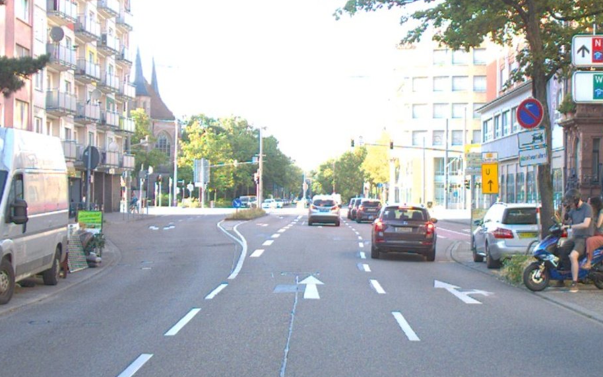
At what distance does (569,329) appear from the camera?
41.0 ft

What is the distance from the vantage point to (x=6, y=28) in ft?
188

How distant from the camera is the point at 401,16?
76.7 feet

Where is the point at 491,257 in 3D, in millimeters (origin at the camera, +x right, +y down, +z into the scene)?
(4482, 1552, 24996)

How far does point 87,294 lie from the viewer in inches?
708

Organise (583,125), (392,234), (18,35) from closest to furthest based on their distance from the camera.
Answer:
(392,234), (583,125), (18,35)

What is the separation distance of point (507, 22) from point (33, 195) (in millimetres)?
10594

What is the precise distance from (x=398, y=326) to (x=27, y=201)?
6.74m

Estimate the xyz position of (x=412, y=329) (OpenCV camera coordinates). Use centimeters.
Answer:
(129, 155, 1226)

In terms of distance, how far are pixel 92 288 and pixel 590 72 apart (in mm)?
9376

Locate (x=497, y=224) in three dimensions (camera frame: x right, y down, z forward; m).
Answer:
(4.52, 0.79, 24.42)

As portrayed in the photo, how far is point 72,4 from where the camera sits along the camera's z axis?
6841cm

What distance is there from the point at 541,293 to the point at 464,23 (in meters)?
7.32

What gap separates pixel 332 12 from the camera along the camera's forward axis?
2260 centimetres

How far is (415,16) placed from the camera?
23395mm

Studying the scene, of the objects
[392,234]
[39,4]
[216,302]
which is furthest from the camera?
[39,4]

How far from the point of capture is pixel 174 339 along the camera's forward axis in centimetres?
1153

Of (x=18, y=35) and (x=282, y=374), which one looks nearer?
(x=282, y=374)

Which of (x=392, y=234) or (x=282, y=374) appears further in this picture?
(x=392, y=234)

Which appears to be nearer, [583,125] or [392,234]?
[392,234]

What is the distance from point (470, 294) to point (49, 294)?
22.7 feet

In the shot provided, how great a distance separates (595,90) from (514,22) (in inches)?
224

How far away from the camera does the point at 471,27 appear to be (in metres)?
22.9
